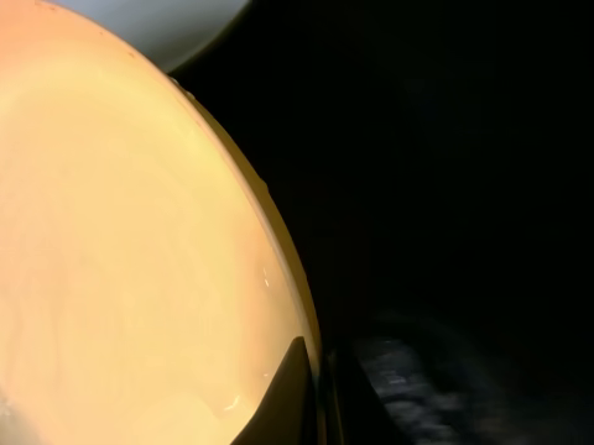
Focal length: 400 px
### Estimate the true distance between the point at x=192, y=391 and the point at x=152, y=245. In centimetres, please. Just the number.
4.7

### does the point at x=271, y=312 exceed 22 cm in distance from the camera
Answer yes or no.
no

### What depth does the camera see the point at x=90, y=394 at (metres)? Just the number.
0.141

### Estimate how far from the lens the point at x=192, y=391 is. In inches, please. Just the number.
4.9

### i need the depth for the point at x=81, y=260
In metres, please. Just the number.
0.132

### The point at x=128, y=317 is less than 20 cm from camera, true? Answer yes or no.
yes

